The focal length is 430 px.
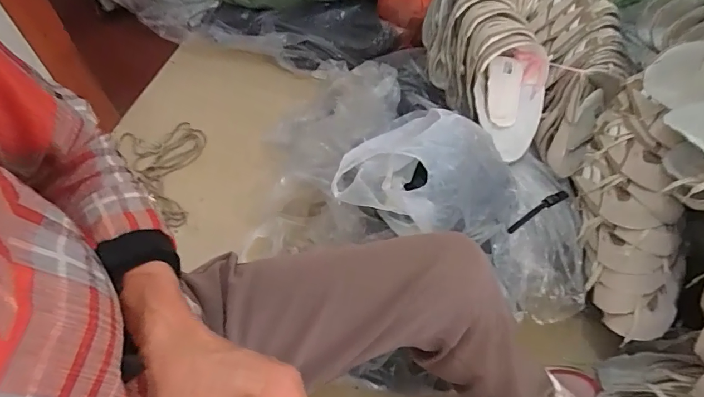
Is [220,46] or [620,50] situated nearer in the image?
[620,50]

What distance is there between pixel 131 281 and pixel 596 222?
0.753 metres

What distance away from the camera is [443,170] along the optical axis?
1.983 feet

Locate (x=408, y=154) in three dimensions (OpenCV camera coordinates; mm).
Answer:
(81, -62, 614)

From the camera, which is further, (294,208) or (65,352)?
(294,208)

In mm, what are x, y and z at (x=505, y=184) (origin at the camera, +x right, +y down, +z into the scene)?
(256, -24, 717)

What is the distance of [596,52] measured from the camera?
2.798 feet

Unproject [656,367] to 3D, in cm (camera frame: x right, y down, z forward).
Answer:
(53.2, 29.5, 75.2)

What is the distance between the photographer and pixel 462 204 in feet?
2.050

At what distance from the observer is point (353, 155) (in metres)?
0.711

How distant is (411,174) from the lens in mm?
617

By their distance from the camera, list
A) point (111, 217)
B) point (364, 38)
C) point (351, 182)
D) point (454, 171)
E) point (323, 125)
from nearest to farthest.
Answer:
1. point (111, 217)
2. point (454, 171)
3. point (351, 182)
4. point (323, 125)
5. point (364, 38)

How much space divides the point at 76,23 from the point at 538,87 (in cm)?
132.5

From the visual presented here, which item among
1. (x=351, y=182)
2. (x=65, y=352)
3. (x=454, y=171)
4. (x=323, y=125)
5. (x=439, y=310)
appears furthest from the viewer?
(x=323, y=125)

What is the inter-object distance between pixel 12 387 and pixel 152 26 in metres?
1.330

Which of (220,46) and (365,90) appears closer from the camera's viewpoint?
(365,90)

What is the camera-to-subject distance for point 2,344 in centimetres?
16.9

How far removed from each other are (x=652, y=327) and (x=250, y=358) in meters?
0.701

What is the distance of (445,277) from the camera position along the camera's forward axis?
450mm

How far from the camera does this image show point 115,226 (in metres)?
0.284

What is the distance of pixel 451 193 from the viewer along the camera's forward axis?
0.614 m

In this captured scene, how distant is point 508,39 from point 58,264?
0.788m

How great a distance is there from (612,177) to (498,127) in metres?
0.218
